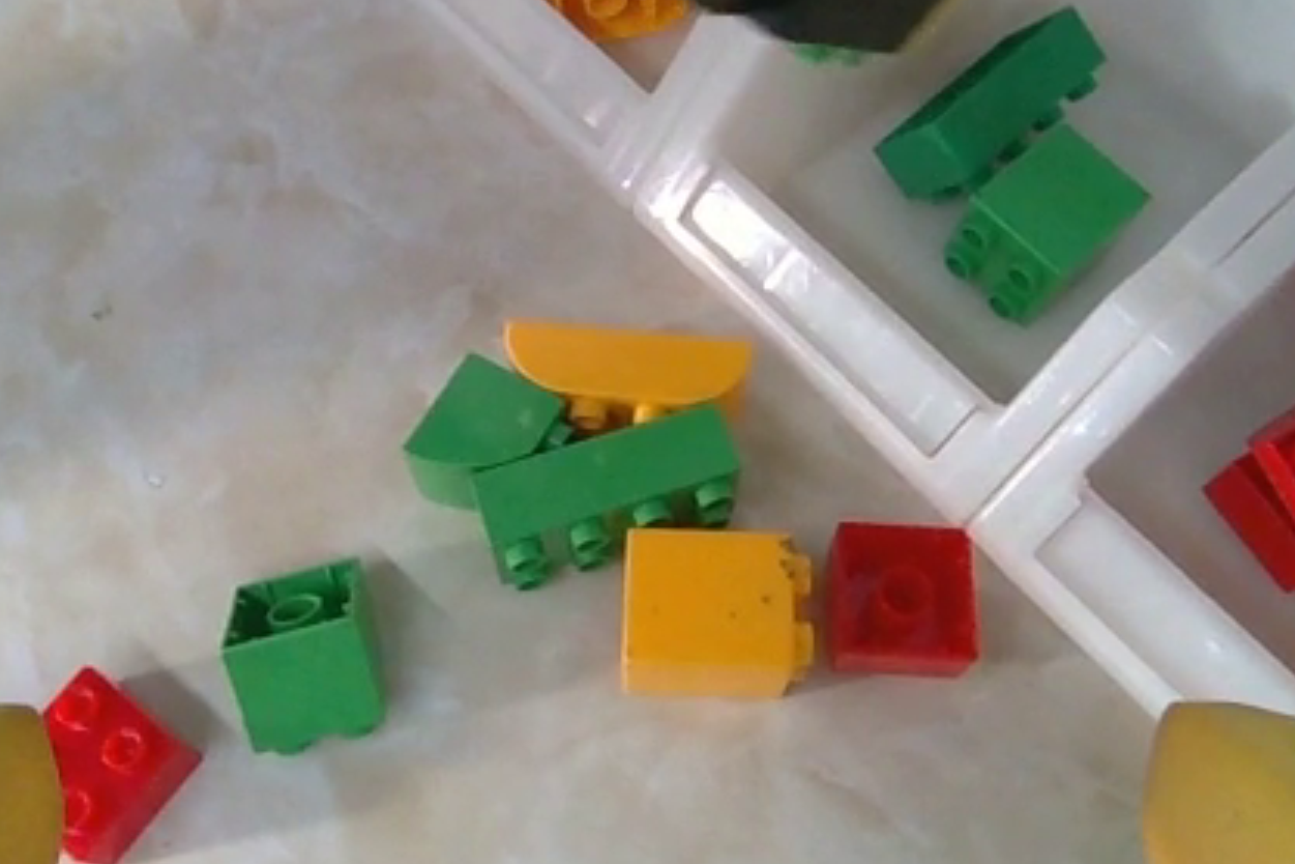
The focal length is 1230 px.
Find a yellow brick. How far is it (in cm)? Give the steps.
Location: (709, 595)
Edge pixels: (626, 611), (797, 616)
Size in pixels = √((797 - 626)² + (616 - 611)²) = 171 px
Real size ≈ 3.9 cm
Distance = focal length · real size / size in pixels = 1230 · 3.9 / 171 = 28.1 cm
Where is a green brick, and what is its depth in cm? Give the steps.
Location: (302, 666)
Edge pixels: (231, 678), (372, 642)
Size in pixels = √((372 - 231)² + (678 - 642)²) = 146 px
Real size ≈ 3.3 cm
Distance = focal length · real size / size in pixels = 1230 · 3.3 / 146 = 27.8 cm
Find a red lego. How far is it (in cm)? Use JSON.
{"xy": [122, 759], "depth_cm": 27.6}
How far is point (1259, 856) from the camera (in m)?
0.080
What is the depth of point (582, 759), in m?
0.293
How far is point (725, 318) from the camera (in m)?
0.351
